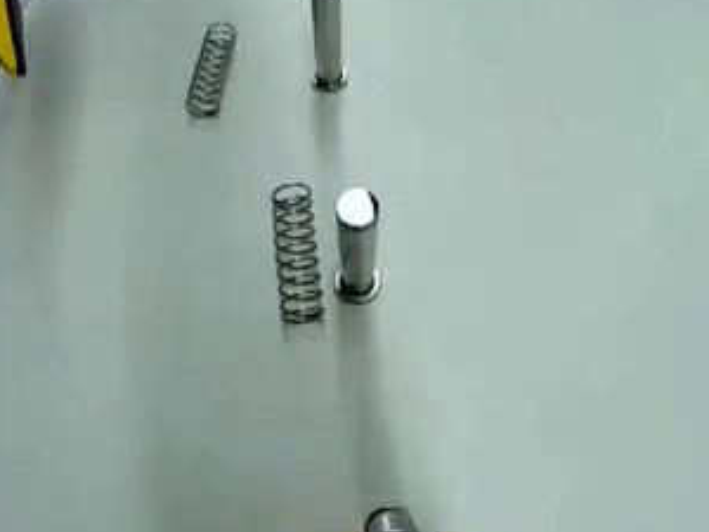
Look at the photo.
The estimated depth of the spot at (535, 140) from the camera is 211 mm.
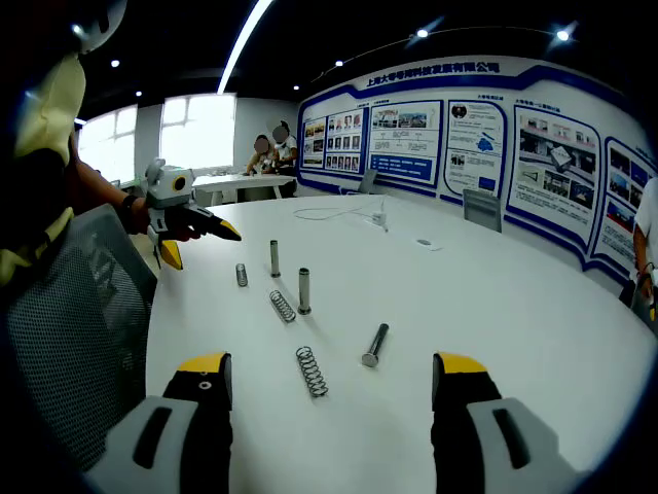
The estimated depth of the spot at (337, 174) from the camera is 3538 mm.
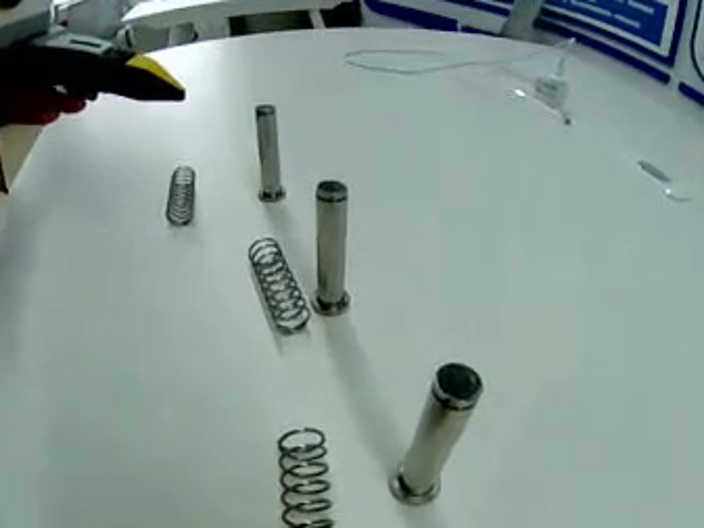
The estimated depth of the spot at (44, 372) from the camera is 157 mm.
